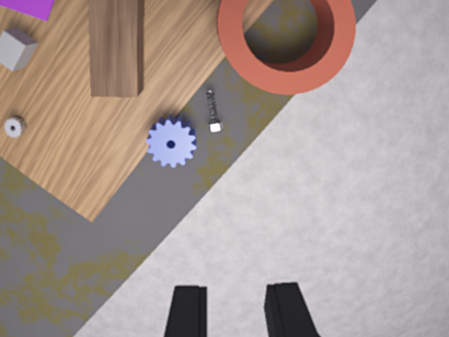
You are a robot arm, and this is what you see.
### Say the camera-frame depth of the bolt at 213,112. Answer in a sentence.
The bolt at 213,112 lies at roughly 13.1 inches from the camera.

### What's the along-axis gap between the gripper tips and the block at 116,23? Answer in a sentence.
Counting only the direction the gripper points, the block at 116,23 is ahead of the jaw tips by 8.2 inches.

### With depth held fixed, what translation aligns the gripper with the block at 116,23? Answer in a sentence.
Aligning the claw with the block at 116,23 in the end effector's frame takes 3.3 inches left and 3.3 inches up.

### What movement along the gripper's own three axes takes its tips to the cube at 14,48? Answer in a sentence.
To touch the cube at 14,48, the robot must shift its gripper 7.3 inches left, 2.7 inches up and 8.5 inches forward.

